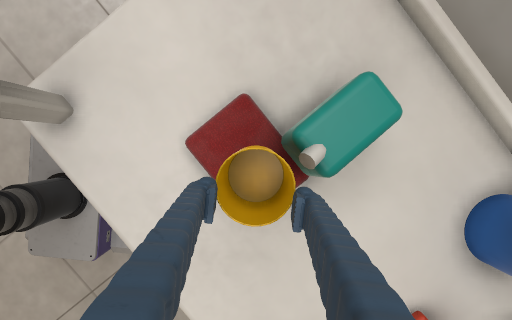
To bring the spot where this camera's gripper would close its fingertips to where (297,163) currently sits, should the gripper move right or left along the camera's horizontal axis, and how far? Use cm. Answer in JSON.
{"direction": "right", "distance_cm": 7.2}

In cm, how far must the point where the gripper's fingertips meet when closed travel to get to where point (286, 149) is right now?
15.4

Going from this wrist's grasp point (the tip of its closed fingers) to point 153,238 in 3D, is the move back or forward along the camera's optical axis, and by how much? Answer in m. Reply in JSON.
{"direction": "back", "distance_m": 0.168}

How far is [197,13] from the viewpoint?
47.0 centimetres

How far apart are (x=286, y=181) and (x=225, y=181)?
0.087 metres

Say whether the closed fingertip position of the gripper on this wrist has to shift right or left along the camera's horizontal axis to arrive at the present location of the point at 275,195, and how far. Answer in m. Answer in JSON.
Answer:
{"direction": "right", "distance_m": 0.031}

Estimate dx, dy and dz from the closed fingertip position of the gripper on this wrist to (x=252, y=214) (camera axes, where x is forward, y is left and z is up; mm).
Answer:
(44, 3, -23)

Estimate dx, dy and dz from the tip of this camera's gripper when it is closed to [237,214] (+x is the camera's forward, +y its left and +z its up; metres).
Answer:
(0.027, 0.022, -0.019)

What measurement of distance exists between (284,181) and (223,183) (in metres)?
0.091

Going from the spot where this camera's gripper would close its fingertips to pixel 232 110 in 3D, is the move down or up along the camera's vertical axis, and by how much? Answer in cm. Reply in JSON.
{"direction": "up", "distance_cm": 13.8}

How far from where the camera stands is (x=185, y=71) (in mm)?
477

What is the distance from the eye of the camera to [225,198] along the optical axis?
0.335m

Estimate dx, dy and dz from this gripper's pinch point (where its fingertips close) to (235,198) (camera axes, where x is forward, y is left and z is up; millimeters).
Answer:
(75, 28, -6)

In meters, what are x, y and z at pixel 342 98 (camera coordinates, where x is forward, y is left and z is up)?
(0.356, -0.121, 0.086)

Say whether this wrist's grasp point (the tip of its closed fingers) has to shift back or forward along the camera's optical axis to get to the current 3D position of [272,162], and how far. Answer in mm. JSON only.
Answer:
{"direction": "forward", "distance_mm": 87}

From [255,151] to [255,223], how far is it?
0.115 metres

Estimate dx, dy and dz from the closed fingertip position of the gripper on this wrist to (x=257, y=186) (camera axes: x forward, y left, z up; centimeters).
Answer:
(9.2, -0.4, 1.0)

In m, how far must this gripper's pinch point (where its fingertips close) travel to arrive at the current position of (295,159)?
0.149

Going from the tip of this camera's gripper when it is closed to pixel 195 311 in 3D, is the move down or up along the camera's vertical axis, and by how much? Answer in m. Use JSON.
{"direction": "down", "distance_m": 0.250}

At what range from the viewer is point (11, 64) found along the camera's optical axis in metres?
1.281
